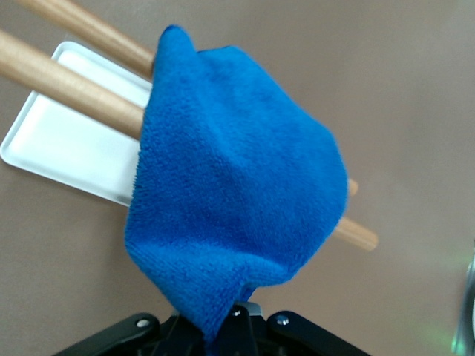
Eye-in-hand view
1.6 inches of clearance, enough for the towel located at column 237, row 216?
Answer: No.
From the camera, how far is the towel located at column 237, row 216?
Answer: About 12.9 centimeters.
